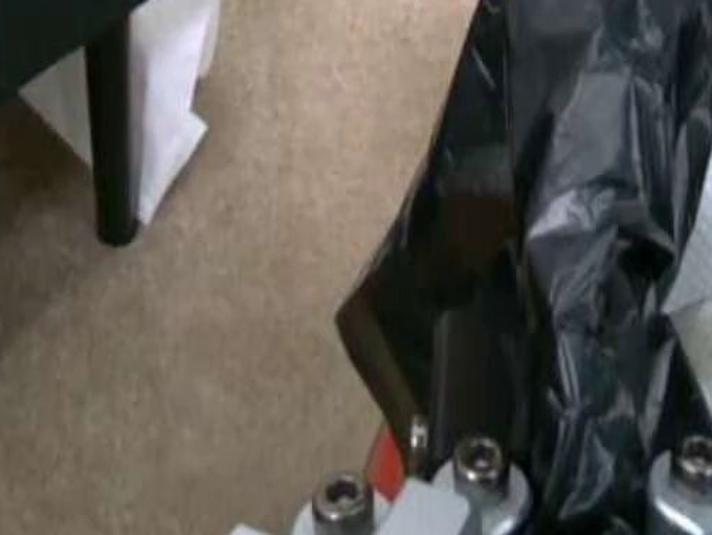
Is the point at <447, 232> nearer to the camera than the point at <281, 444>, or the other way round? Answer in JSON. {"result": "point at <447, 232>"}
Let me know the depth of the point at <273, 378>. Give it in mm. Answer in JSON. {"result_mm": 520}
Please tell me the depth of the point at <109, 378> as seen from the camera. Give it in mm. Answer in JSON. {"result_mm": 494}
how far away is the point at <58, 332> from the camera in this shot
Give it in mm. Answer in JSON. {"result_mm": 498}
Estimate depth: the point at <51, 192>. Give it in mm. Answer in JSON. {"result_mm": 536}
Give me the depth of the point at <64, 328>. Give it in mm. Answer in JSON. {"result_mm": 501}
